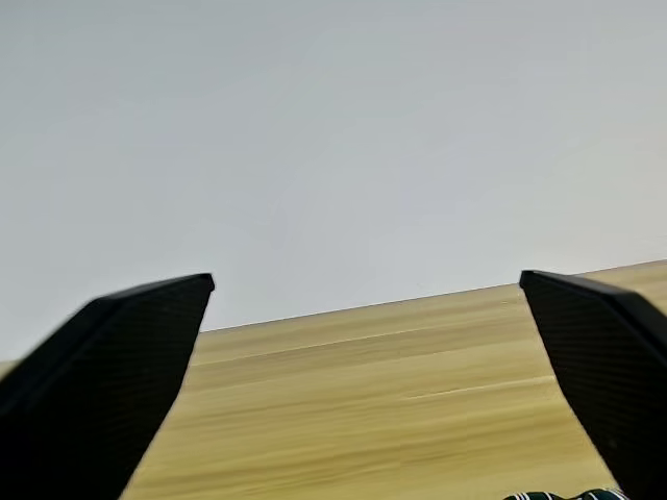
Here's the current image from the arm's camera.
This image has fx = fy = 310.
Q: When you look at this picture and think about how far things are from the camera, which would you say is nearer, the surface at (268,102) or the surface at (303,423)?
A: the surface at (303,423)
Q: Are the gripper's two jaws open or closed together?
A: The jaws are open, with a wide gap between them.
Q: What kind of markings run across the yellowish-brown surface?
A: It has streaky, wood-like grain lines running along it.
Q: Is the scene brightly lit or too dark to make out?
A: Fairly bright and clear
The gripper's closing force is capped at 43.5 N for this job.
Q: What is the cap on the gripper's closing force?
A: 43.5 N
Q: what depth is the surface at (465,189) at
Measure in cm.
A: about 58.7 cm
